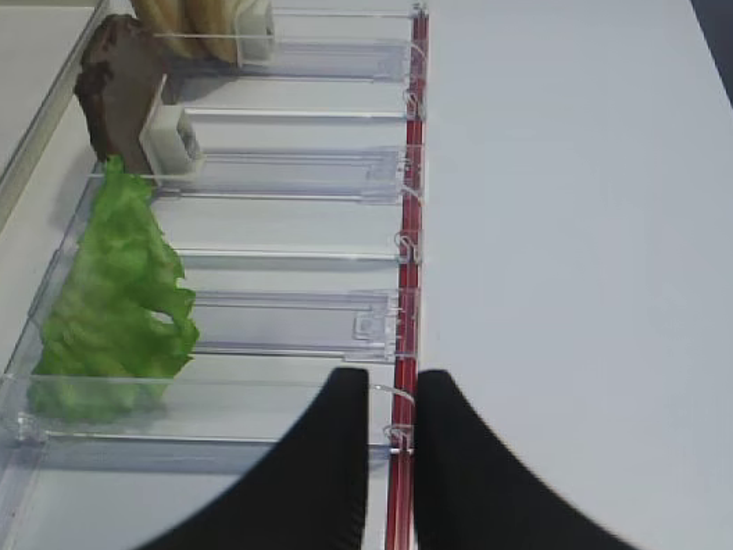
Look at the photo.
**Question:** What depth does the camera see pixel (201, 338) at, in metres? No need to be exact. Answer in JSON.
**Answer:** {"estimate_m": 0.34}

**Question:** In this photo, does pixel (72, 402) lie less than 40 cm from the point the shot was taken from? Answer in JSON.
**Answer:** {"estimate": true}

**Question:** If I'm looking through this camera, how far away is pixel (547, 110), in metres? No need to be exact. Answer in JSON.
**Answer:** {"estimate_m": 0.43}

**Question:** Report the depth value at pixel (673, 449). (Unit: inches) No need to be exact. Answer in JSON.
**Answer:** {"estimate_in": 12}

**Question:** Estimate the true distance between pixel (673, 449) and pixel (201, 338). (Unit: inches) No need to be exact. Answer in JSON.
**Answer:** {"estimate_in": 9}

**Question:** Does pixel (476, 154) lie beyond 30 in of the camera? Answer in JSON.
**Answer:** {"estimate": false}

